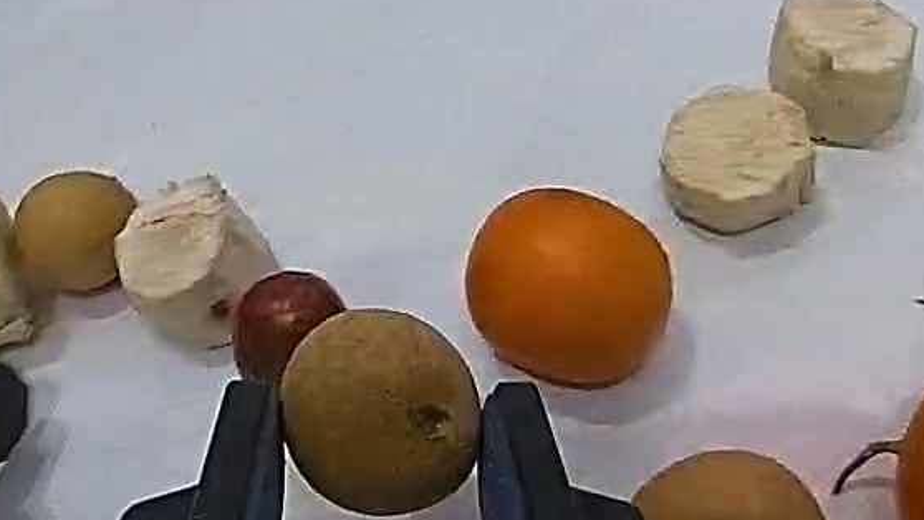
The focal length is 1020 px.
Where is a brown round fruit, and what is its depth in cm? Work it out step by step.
Location: (375, 391)
Edges: (379, 310), (379, 514)
Span in the image = 514 − 310 = 204 px
Physical span ≈ 2.4 cm
Depth = focal length × physical span / span in the image = 1020 × 2.4 / 204 = 12.0 cm
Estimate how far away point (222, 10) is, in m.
0.25
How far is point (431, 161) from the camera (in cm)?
20.3
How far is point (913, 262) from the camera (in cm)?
16.0
